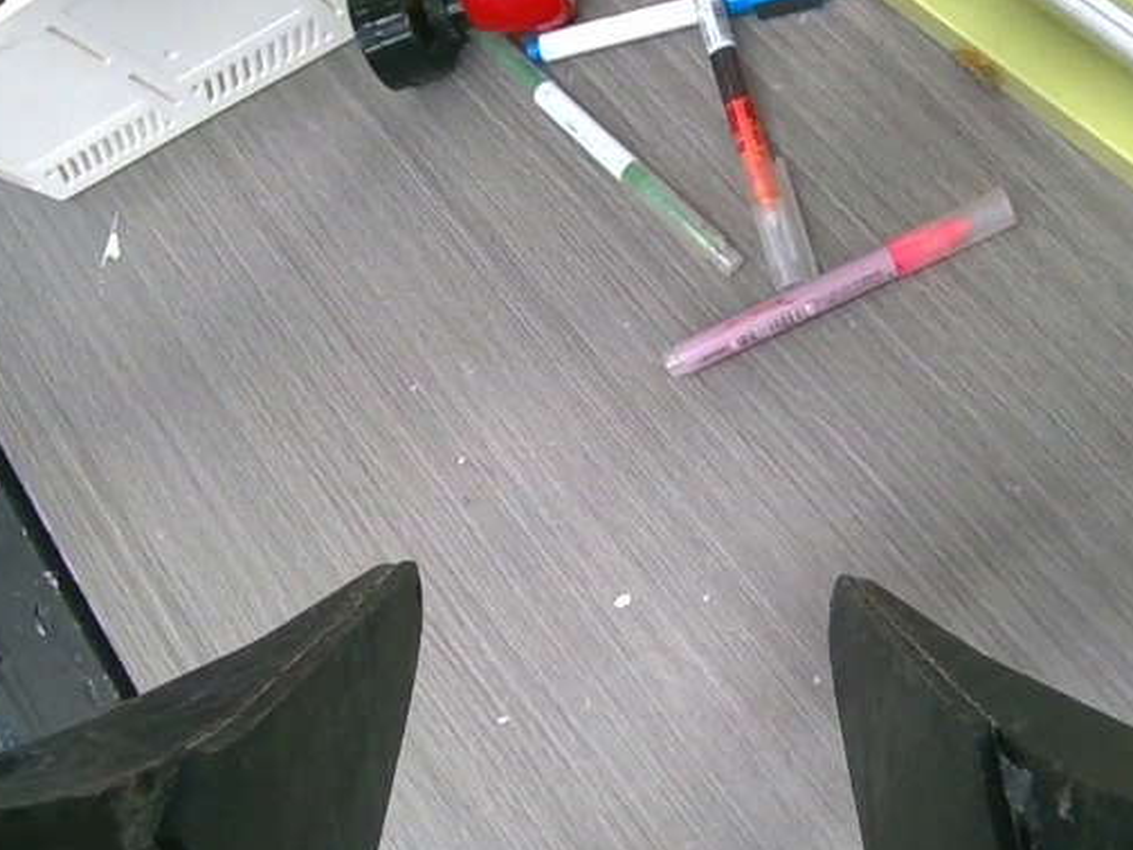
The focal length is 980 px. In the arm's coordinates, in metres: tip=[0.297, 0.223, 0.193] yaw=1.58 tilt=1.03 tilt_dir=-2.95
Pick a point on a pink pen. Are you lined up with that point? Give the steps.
Pink pen: at (945, 234)
Going straight down, the gripper lands at: (786, 601)
Offset right in the image ≈ 0.054 m
Offset up in the image ≈ 0.114 m
Image right, in the arm's axes = (cos(yaw), sin(yaw)) = (cos(1.58), sin(1.58)) = (-0.009, 1.000)
Image up, in the arm's axes = (-sin(yaw), cos(yaw)) = (-1.000, -0.009)
Move = offset right · image right + offset up · image up = 0.054 · (-0.009, 1.000) + 0.114 · (-1.000, -0.009) = (-0.114, 0.053) m
Goal = tip + move = (0.297, 0.223) + (-0.114, 0.053) = (0.183, 0.276) m
Length of the move = √((-0.114)² + 0.053²) = 0.126 m
Lined up (within 0.02 m)? 0.126 ≥ 0.02, so no
